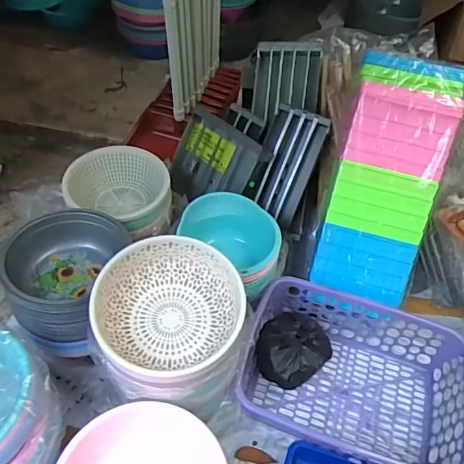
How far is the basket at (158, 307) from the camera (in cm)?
81.1
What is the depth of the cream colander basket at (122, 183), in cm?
110.7
